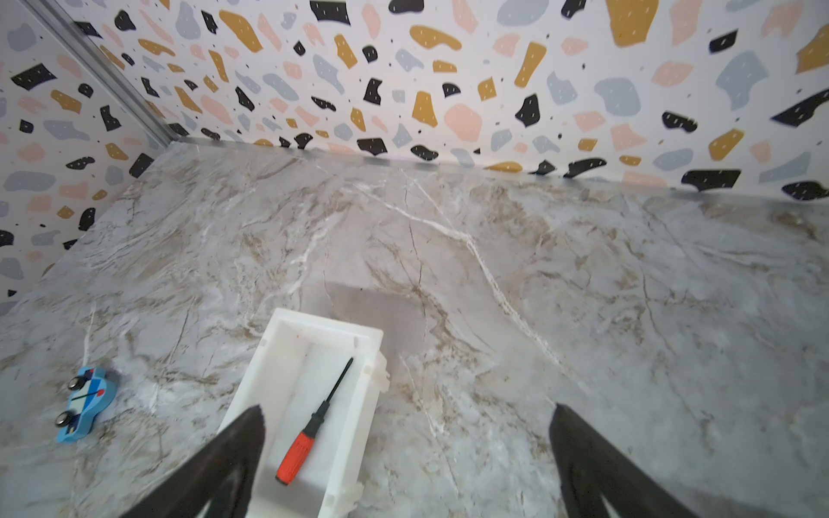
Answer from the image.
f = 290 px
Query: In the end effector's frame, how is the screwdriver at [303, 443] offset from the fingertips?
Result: 10.2 centimeters left, then 19.8 centimeters down, then 11.9 centimeters forward
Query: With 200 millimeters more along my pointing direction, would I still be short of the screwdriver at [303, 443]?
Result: no
